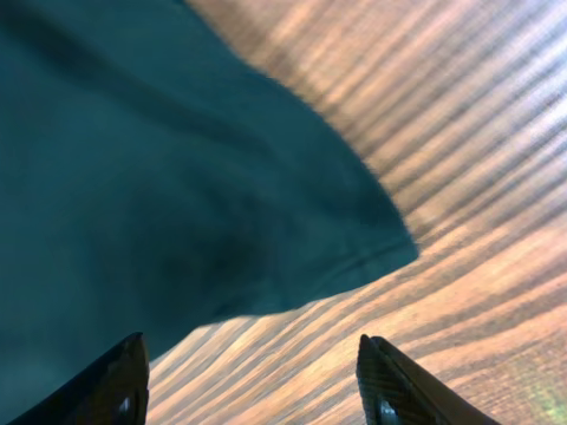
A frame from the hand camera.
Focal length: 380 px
lateral/vertical alignment correction for the fabric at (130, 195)
(Unit: inches)
Answer: 2.1 inches to the left, 0.6 inches up.
